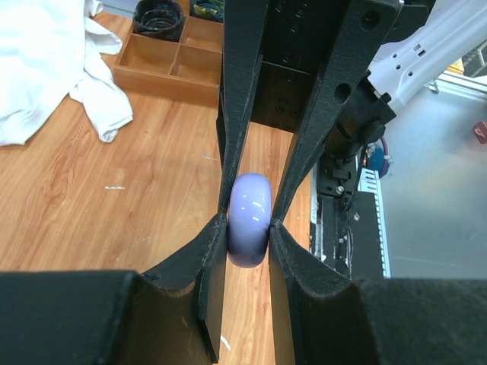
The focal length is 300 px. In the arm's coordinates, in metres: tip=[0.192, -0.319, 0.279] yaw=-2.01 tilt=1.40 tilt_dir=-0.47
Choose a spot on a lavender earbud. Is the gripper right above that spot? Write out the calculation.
Lavender earbud: pixel (249, 212)
Spot straight below the gripper: (246, 222)
Gap right in the image ≈ -0.001 m
Gap up in the image ≈ -0.003 m
Image right, in the arm's axes = (cos(yaw), sin(yaw)) = (cos(-2.01), sin(-2.01)) = (-0.425, -0.905)
Image up, in the arm's axes = (-sin(yaw), cos(yaw)) = (0.905, -0.425)
Move = gap right × image right + gap up × image up = -0.001 × (-0.425, -0.905) + (-0.003) × (0.905, -0.425) = (-0.002, 0.002) m
New position = tip + move = (0.192, -0.319) + (-0.002, 0.002) = (0.190, -0.317) m
Distance to move = √((-0.002)² + 0.002²) = 0.003 m
Lined up (within 0.02 m)? 0.003 < 0.02, so yes
